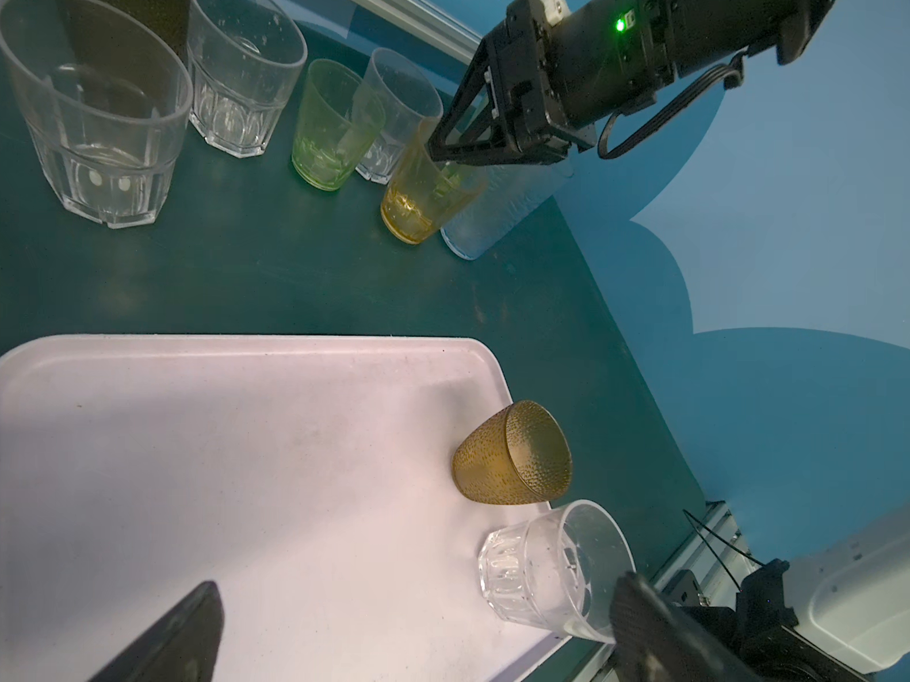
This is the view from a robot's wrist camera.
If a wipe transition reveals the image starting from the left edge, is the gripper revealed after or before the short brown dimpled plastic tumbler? Before
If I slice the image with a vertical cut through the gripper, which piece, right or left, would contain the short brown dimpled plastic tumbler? Right
